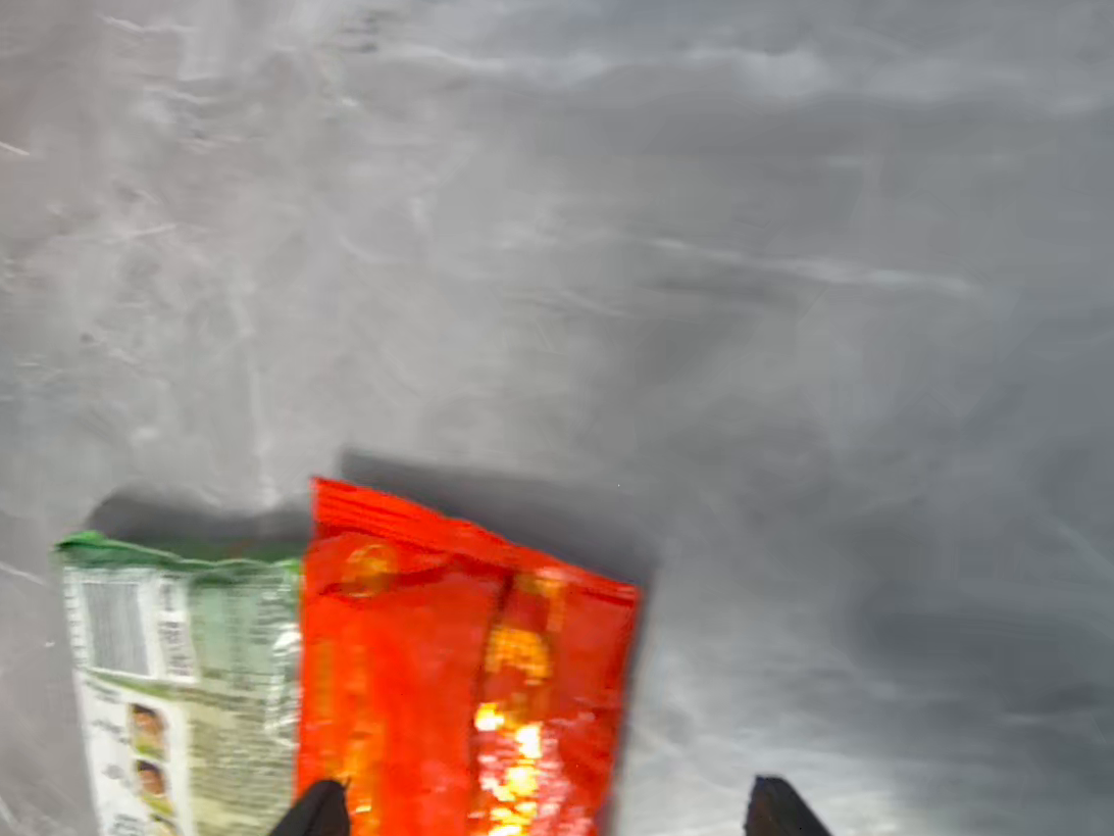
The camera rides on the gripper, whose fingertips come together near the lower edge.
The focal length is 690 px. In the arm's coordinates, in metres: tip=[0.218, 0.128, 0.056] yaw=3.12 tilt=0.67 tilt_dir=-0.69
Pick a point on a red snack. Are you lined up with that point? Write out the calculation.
Red snack: pixel (462, 638)
Spot straight below the gripper: (666, 679)
Gap right in the image: about -0.039 m
Gap up in the image: about 0.005 m
Image right, in the arm's axes = (cos(yaw), sin(yaw)) = (cos(3.12), sin(3.12)) = (-1.000, 0.022)
Image up, in the arm's axes = (-sin(yaw), cos(yaw)) = (-0.022, -1.000)
Move = gap right * image right + gap up * image up = -0.039 * (-1.000, 0.022) + 0.005 * (-0.022, -1.000) = (0.039, -0.006) m
Goal = tip + move = (0.218, 0.128) + (0.039, -0.006) = (0.257, 0.122) m
Distance to move = sqrt(0.039^2 + (-0.006)^2) = 0.039 m
Lined up (within 0.02 m)? 0.039 >= 0.02, so no
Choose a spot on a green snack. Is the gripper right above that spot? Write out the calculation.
Green snack: pixel (184, 630)
Spot straight below the gripper: (666, 679)
Gap right in the image: about -0.133 m
Gap up in the image: about -0.009 m (measured in the arm's xy plane; from this camera angle, the point appears above the landing spot)
Image right, in the arm's axes = (cos(yaw), sin(yaw)) = (cos(3.12), sin(3.12)) = (-1.000, 0.022)
Image up, in the arm's axes = (-sin(yaw), cos(yaw)) = (-0.022, -1.000)
Move = gap right * image right + gap up * image up = -0.133 * (-1.000, 0.022) + (-0.009) * (-0.022, -1.000) = (0.133, 0.006) m
Goal = tip + move = (0.218, 0.128) + (0.133, 0.006) = (0.351, 0.134) m
Distance to move = sqrt(0.133^2 + 0.006^2) = 0.133 m
Lined up (within 0.02 m)? 0.133 >= 0.02, so no
